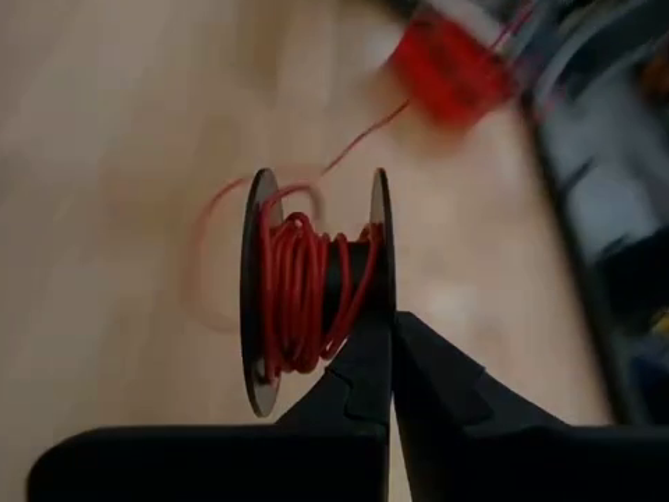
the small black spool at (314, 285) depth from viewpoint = 0.110 metres
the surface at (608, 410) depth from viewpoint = 0.392 metres
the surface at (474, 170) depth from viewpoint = 0.462 metres
